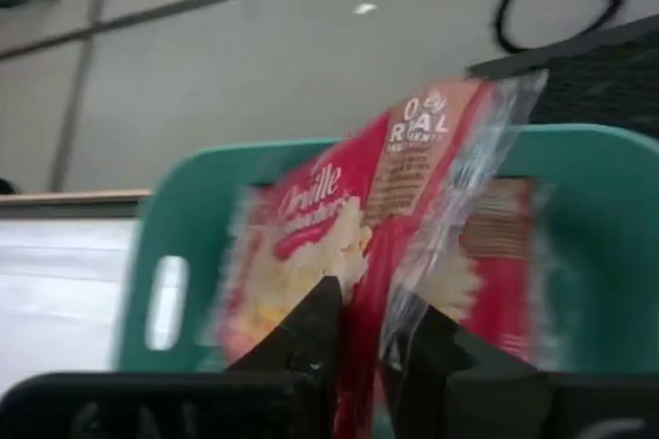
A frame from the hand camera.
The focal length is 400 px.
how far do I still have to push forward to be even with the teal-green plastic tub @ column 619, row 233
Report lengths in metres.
0.080 metres
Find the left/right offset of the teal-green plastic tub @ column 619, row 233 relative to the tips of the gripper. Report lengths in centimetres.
Right by 13.6 centimetres
